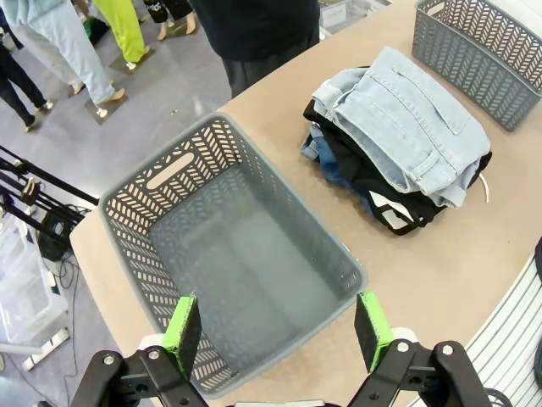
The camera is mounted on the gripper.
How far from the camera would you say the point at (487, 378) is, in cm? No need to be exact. It's 43 centimetres away.
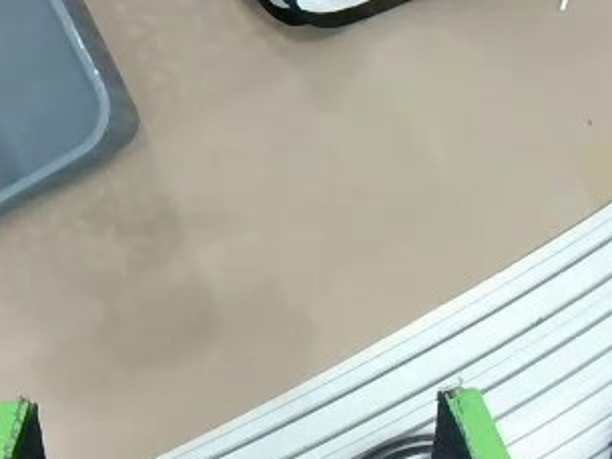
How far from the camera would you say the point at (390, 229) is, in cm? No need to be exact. It's 45 centimetres away.
